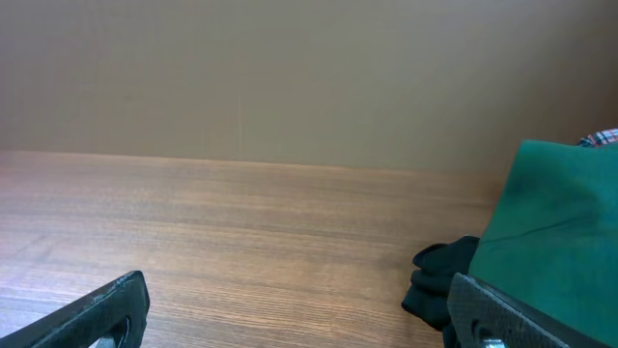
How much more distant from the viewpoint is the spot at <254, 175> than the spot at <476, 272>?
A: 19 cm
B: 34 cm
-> B
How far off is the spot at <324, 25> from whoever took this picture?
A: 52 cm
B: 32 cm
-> A
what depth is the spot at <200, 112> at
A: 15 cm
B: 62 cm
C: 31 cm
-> B
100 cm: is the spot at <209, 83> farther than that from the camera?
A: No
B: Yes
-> A
